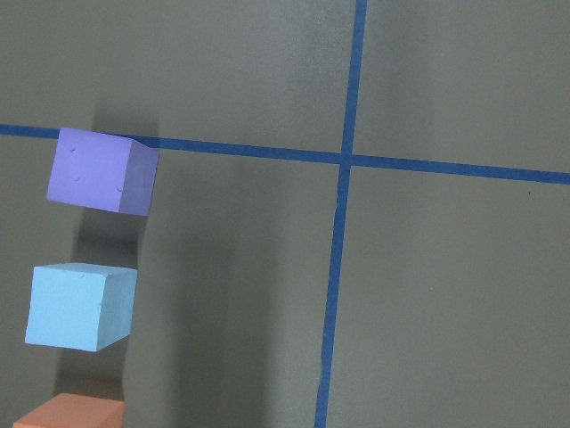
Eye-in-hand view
### What is the depth value of the spot at pixel 199,57? In millimetres, please. Roughly is fine. Answer in JSON.
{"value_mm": 389}

### In the actual world, the spot at pixel 268,113 is how far from the spot at pixel 24,131? In millimetres, please. Roughly is fine. Answer in JSON.
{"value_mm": 237}

### Estimate the true distance between the spot at pixel 363,193 and the spot at pixel 23,124. In millimetres, please. Roughly is fine. Answer in JSON.
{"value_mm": 332}

